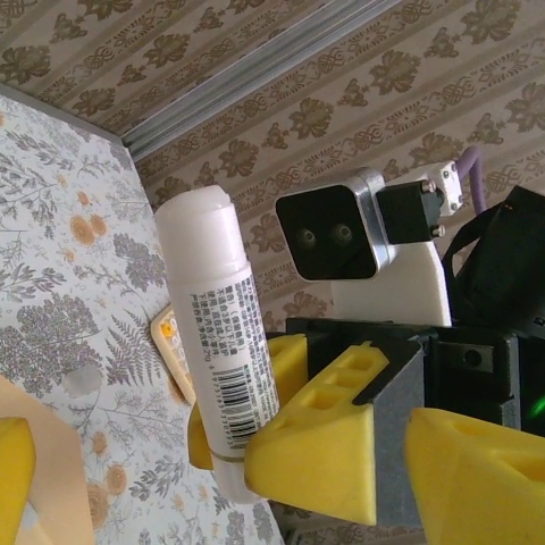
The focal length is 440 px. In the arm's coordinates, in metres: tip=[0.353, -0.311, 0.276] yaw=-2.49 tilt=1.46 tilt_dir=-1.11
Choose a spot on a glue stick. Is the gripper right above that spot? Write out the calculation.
Glue stick: at (215, 352)
Going straight down, the gripper lands: left of the image
Offset right in the image: about 0.008 m
Offset up in the image: about 0.033 m
Image right, in the arm's axes = (cos(yaw), sin(yaw)) = (cos(-2.49), sin(-2.49)) = (-0.795, -0.606)
Image up, in the arm's axes = (-sin(yaw), cos(yaw)) = (0.606, -0.795)
Move = offset right * image right + offset up * image up = 0.008 * (-0.795, -0.606) + 0.033 * (0.606, -0.795) = (0.014, -0.031) m
Goal = tip + move = (0.353, -0.311) + (0.014, -0.031) = (0.367, -0.342) m
Length of the move = sqrt(0.014^2 + (-0.031)^2) = 0.034 m
Lined up (within 0.02 m)? 0.034 >= 0.02, so no
